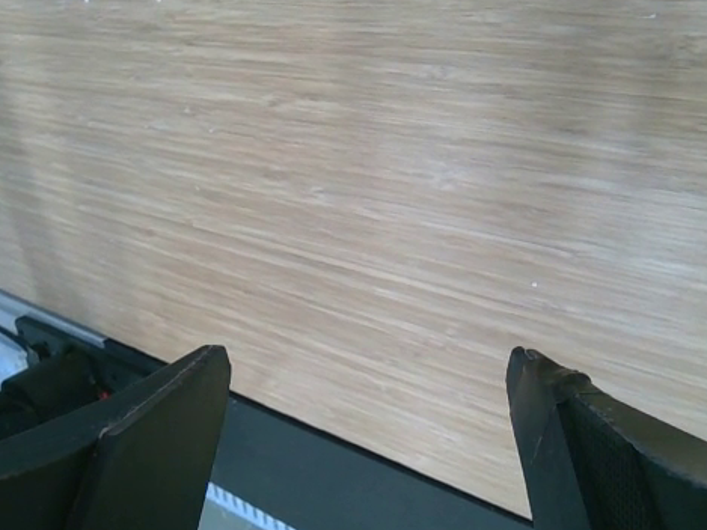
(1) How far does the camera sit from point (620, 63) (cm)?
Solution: 22.3
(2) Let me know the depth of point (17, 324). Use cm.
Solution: 58.2
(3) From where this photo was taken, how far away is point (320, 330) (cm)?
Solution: 36.6
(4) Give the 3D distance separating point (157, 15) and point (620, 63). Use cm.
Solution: 25.6
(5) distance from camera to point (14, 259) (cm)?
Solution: 55.9
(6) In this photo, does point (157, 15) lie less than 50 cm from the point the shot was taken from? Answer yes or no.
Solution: Yes
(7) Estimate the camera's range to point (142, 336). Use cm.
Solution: 48.5
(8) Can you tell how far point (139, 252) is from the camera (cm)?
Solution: 44.2
